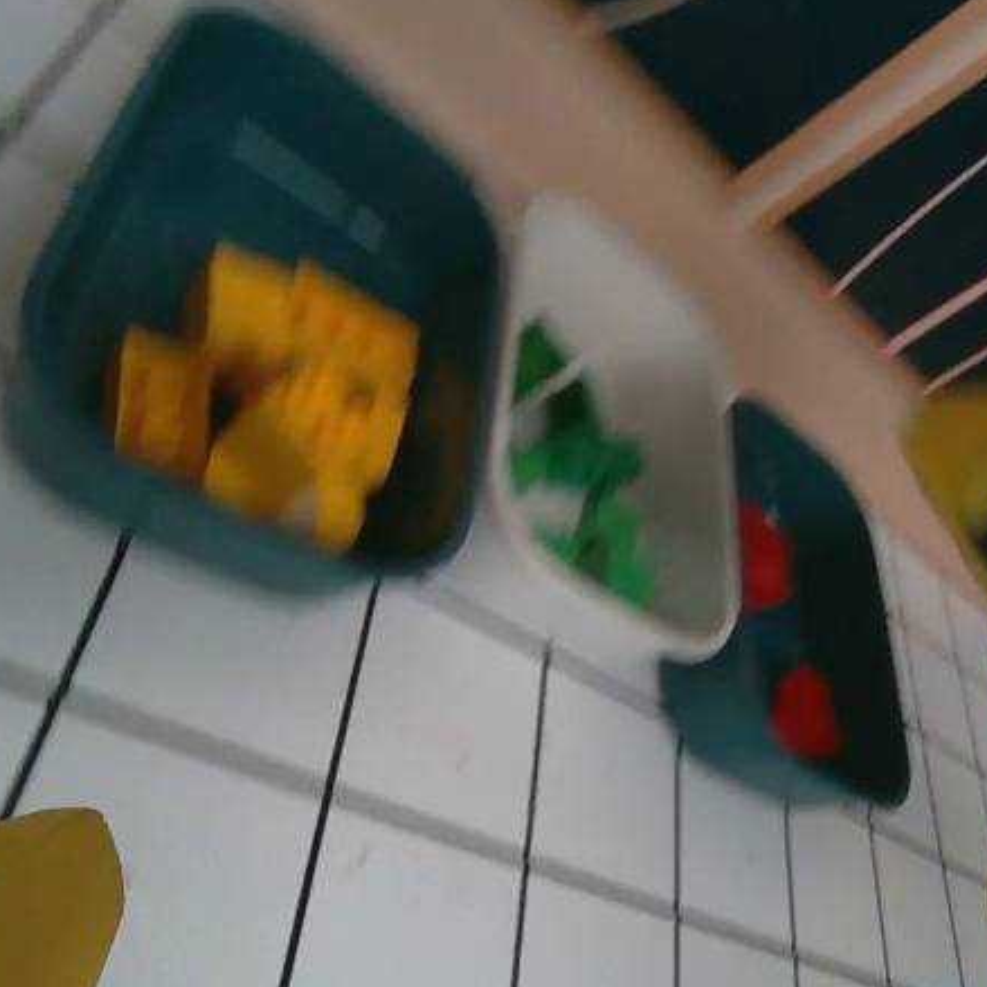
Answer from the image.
The teal container at column 243, row 142 — how wide is it in reality?
The estimated width of the teal container at column 243, row 142 is 6.5 inches.
What is the distance between the camera and the teal container at column 243, row 142?
Measured from the camera, the teal container at column 243, row 142 is 16.2 inches away.
